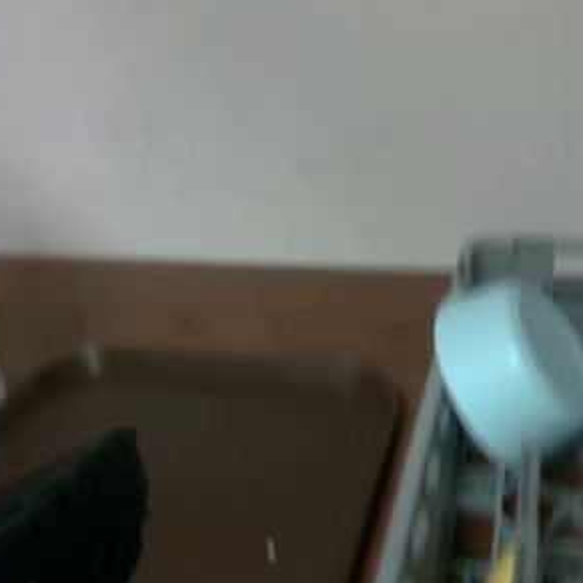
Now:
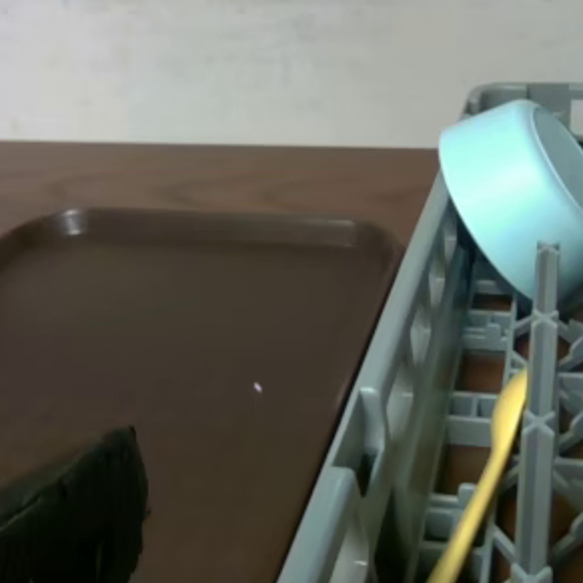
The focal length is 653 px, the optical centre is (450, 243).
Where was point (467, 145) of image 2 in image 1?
[461, 329]
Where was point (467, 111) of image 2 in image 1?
[460, 272]
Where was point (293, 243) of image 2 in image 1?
[299, 382]
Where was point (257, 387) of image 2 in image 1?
[272, 556]
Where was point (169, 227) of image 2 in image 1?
[182, 363]
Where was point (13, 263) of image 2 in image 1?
[37, 404]
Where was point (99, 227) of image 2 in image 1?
[116, 365]
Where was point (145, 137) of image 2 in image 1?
[155, 254]
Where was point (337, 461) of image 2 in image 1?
out of view
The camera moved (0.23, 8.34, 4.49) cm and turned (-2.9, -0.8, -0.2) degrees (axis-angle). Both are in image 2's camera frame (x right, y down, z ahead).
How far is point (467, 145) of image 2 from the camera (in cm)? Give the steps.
In image 1: (461, 329)
Lens distortion: small
With the camera's turn undone = (461, 329) rotated by (2.9, 0.8, 0.2) degrees = (470, 296)
Shift in y = 296 - 145 = 151 px
Pixels from centre = 296 - 243 = 53 px
Depth = (focal length * move down - pixels from centre * move ahead) / shift = (653 * 8.34 - 53 * 4.49) / 151 = (5446.02 - 237.97) / 151 = 5208.05 / 151 = 34.5 cm
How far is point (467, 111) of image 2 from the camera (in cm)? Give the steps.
In image 1: (460, 272)
Lens distortion: small
With the camera's turn undone = (460, 272) rotated by (2.9, 0.8, 0.2) degrees = (469, 239)
Shift in y = 239 - 111 = 128 px
Pixels from centre = 239 - 243 = -4 px
Depth = (focal length * move down - pixels from centre * move ahead) / shift = (653 * 8.34 - (-4) * 4.49) / 128 = (5446.02 - (-17.96)) / 128 = 5463.98 / 128 = 42.7 cm
